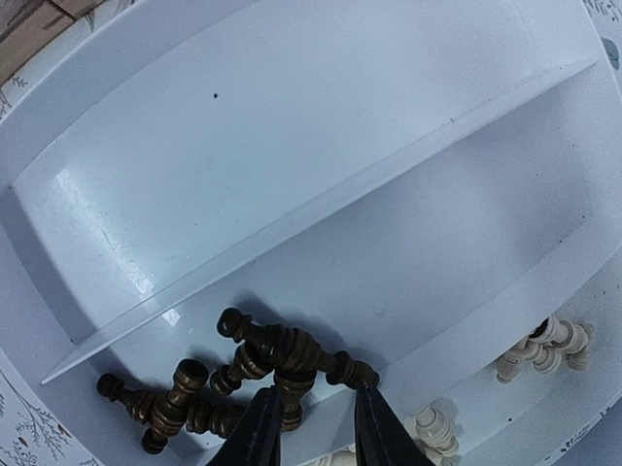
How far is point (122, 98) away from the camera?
104 mm

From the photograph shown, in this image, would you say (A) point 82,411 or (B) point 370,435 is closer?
(B) point 370,435

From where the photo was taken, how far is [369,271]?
125 mm

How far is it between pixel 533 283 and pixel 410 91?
9.9 cm

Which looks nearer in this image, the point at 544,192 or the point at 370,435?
the point at 370,435

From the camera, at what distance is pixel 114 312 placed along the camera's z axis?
0.118 m

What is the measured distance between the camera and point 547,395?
0.155 m

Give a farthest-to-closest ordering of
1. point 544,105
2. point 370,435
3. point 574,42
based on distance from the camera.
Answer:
1. point 544,105
2. point 574,42
3. point 370,435

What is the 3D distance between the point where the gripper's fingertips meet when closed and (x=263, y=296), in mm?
45

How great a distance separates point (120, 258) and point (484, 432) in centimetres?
21.2

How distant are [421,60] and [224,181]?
0.088m

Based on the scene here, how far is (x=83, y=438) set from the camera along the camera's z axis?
0.093 m

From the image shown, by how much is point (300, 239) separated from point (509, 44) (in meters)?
0.126

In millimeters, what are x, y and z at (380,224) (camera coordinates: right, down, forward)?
(25, -2, 122)

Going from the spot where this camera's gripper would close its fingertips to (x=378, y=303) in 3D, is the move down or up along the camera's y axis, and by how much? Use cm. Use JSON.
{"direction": "up", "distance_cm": 2.3}

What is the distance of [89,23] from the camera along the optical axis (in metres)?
0.096

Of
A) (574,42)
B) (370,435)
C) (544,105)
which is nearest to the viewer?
(370,435)

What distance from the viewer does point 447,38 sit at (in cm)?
11.1

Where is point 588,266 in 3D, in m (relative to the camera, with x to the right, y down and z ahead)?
(0.121, 0.016, 0.110)

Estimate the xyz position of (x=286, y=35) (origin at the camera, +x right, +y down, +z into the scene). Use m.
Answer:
(-0.010, -0.071, 0.106)

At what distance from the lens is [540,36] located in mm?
109

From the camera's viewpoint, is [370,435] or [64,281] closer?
[370,435]

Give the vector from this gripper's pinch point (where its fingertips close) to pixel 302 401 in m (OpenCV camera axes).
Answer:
(-0.006, 0.023, 0.039)

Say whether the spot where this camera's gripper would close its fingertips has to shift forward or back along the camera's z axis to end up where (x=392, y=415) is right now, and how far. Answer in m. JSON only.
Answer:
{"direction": "back", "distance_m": 0.021}

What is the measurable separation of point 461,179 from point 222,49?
0.104 m

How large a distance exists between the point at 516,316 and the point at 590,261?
0.045 m

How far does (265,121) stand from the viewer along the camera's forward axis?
11.1cm
